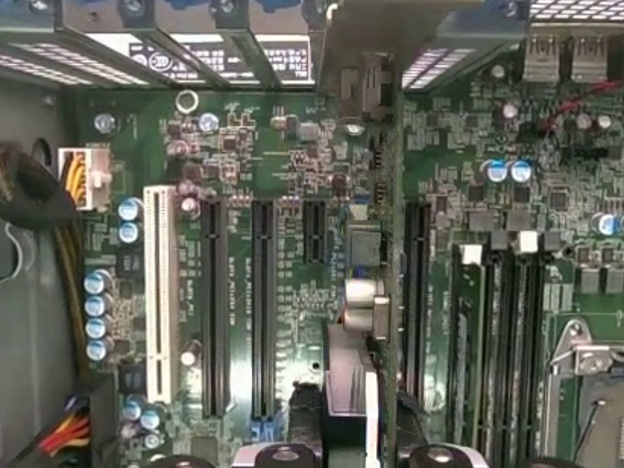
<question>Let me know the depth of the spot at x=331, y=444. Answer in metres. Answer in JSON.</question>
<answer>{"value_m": 0.125}</answer>
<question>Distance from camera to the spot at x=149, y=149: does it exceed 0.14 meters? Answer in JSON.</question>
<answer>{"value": true}</answer>
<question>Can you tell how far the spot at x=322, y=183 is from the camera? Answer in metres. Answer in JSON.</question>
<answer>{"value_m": 0.241}</answer>
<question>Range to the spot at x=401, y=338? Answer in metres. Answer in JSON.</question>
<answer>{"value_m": 0.247}</answer>
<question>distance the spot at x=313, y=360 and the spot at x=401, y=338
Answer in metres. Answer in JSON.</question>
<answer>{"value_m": 0.038}</answer>
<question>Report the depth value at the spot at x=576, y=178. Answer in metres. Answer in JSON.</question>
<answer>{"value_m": 0.238}</answer>
